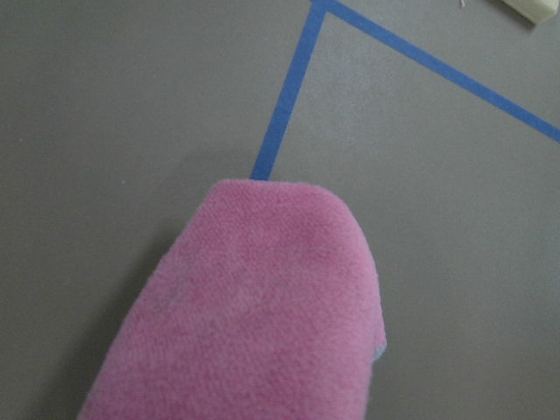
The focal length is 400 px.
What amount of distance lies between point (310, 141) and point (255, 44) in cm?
6.3

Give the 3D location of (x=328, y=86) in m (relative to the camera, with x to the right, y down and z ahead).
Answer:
(0.028, -0.073, 0.242)

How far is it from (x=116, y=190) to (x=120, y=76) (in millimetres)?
58

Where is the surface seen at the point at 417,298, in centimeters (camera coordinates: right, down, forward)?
(8.3, 5.5, 24.5)

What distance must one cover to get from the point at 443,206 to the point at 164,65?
18.7 cm

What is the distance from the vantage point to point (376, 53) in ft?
0.842

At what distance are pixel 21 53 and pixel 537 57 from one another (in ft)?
1.117

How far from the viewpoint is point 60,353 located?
18.1 centimetres

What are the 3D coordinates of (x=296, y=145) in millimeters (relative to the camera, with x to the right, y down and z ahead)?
(9, -36, 231)

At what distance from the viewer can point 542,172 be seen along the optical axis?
293 mm

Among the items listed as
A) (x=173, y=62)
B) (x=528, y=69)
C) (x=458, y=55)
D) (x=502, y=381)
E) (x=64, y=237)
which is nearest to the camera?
(x=64, y=237)

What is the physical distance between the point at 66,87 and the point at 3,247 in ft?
0.260

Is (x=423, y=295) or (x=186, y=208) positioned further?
(x=423, y=295)

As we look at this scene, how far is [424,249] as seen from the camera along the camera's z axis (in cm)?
25.1

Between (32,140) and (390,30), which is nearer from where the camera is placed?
(32,140)

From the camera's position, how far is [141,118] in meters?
0.204

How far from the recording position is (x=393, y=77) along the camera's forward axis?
10.18 inches

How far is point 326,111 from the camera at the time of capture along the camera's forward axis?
0.786 ft

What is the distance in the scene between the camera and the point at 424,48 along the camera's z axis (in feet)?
0.887

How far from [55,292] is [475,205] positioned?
0.250 meters

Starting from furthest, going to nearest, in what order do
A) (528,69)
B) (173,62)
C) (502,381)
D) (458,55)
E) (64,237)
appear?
(528,69), (458,55), (502,381), (173,62), (64,237)

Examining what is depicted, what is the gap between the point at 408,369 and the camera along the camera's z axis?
23.7 cm

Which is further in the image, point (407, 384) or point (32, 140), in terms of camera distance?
point (407, 384)
